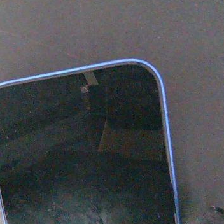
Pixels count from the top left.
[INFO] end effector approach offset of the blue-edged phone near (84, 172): 0.3 in
